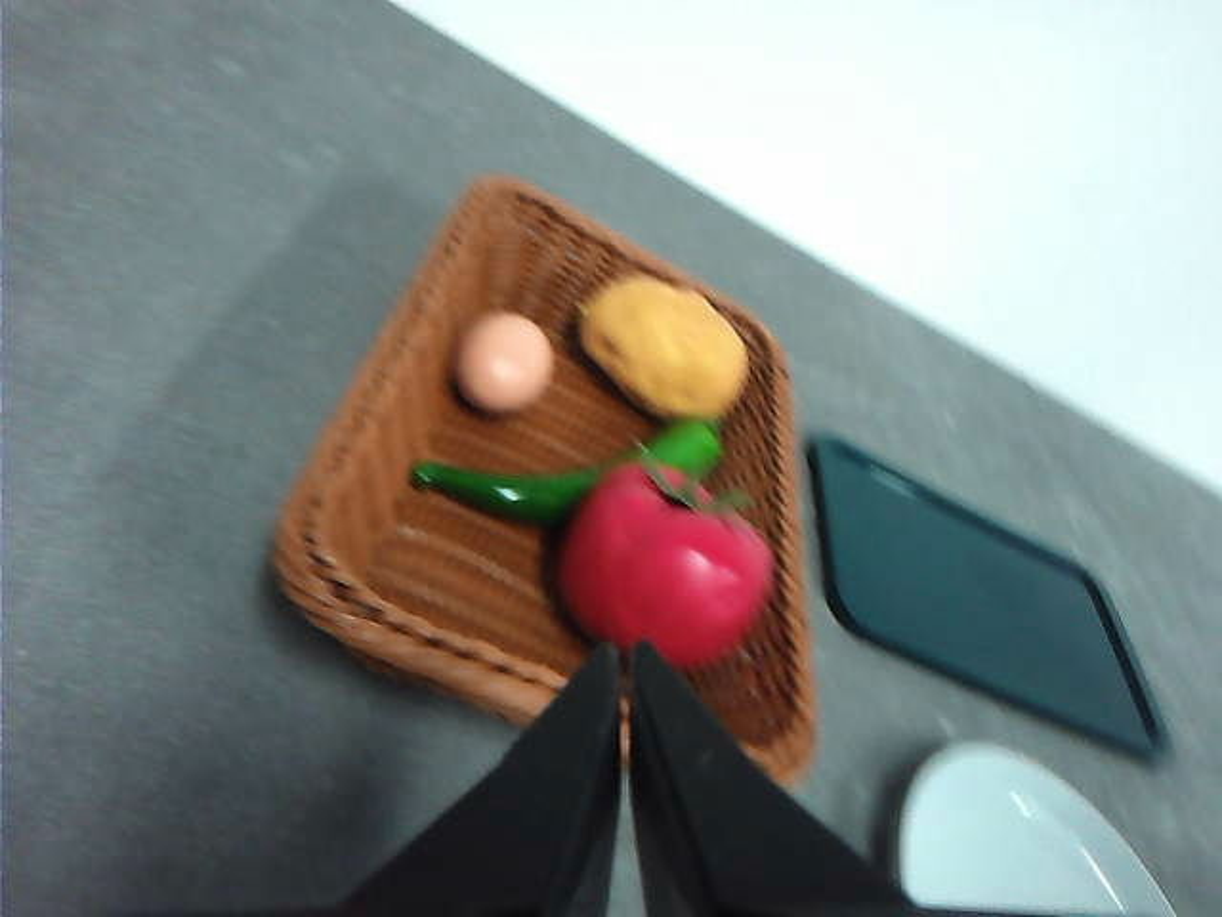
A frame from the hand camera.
> With axes x right, y up, z backward, give the vector in mm that goes from the camera to the green pepper.
(-29, -9, -368)
